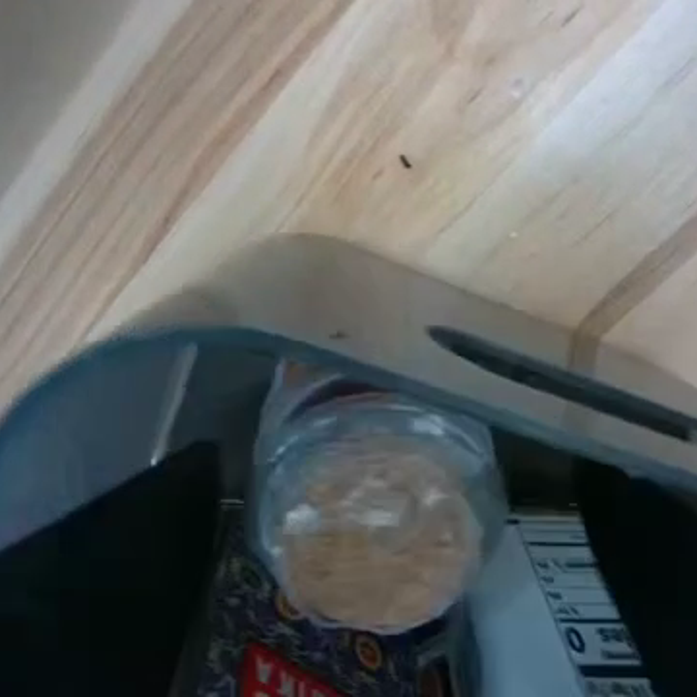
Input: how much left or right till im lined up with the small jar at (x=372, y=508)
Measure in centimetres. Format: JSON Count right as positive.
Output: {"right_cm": -0.6}
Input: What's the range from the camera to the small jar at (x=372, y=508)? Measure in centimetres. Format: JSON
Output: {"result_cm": 7.9}
